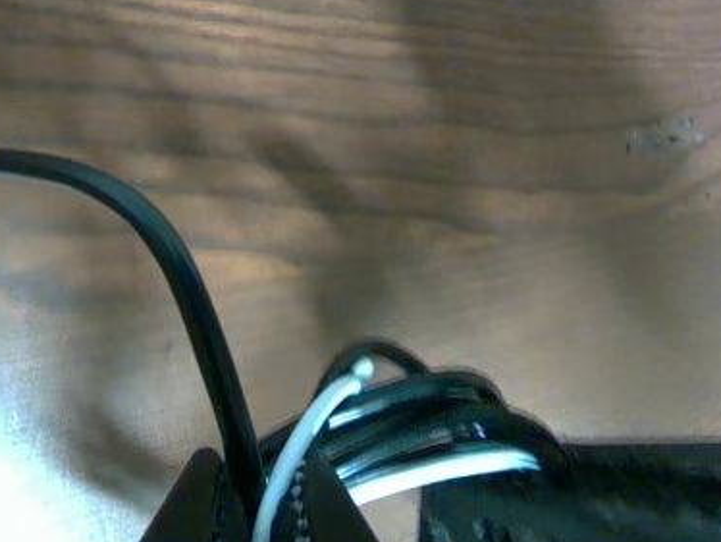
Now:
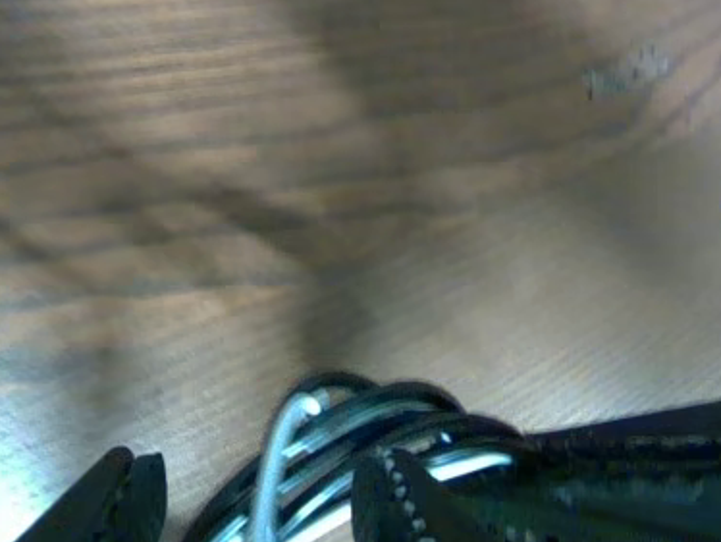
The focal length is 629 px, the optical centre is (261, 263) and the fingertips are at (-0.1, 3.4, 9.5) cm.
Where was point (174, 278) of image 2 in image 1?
[208, 235]
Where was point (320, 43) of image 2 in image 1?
[396, 34]
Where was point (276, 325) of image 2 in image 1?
[293, 304]
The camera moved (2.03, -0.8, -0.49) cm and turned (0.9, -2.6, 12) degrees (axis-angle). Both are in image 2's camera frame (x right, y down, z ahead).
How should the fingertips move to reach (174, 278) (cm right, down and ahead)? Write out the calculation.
In image 1: (208, 235)
Lens distortion: small
Without the rotation = (208, 235) rotated by (-0.9, 2.6, -12) degrees = (233, 254)
Parallax in x = 233 - 174 = 59 px
Pixels from centre = 233 - 261 = -28 px
Depth = (focal length * move right - pixels from centre * move ahead) / parallax = (629 * 2.03 - (-28) * (-0.49)) / 59 = (1276.87 - 13.72) / 59 = 1263.15 / 59 = 21.4 cm
Right of the camera = (x - centre x) * depth / focal length = (174 - 261) * 21.4 / 629 = -3.0 cm
Down from the camera = (y - centre y) * depth / focal length = (278 - 263) * 21.4 / 629 = 0.5 cm
Offset = (right, down, depth) - fingertips = (-3.0, 0.5, 21.4) - (-0.1, 3.4, 9.5) = (-2.9, -2.9, 11.9) cm
Between the fingers? no
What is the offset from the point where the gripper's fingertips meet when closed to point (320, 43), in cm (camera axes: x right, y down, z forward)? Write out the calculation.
In image 1: (396, 34)
Lens distortion: small
Without the rotation = (396, 34) rotated by (-0.9, 2.6, -12) degrees = (375, 17)
Parallax in x = 375 - 320 = 55 px
Pixels from centre = 375 - 261 = 114 px
Depth = (focal length * move right - pixels from centre * move ahead) / parallax = (629 * 2.03 - 114 * (-0.49)) / 55 = (1276.87 - (-55.86)) / 55 = 1332.73 / 55 = 24.2 cm
Right of the camera = (x - centre x) * depth / focal length = (320 - 261) * 24.2 / 629 = 2.3 cm
Down from the camera = (y - centre y) * depth / focal length = (43 - 263) * 24.2 / 629 = -8.5 cm
Offset = (right, down, depth) - fingertips = (2.3, -8.5, 24.2) - (-0.1, 3.4, 9.5) = (2.4, -11.9, 14.7) cm
Between the fingers? no
